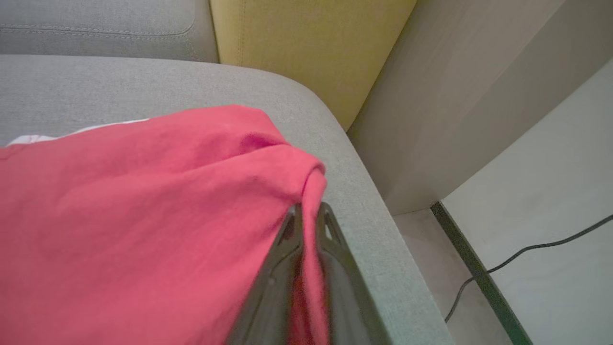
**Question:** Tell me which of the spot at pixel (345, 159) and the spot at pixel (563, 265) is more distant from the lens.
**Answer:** The spot at pixel (563, 265).

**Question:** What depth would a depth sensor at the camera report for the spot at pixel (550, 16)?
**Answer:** 26.5 centimetres.

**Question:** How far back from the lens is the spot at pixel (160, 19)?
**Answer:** 38.4 centimetres.

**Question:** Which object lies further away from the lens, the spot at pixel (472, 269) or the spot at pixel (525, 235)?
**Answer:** The spot at pixel (472, 269).

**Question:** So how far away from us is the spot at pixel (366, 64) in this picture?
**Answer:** 43.6 centimetres.

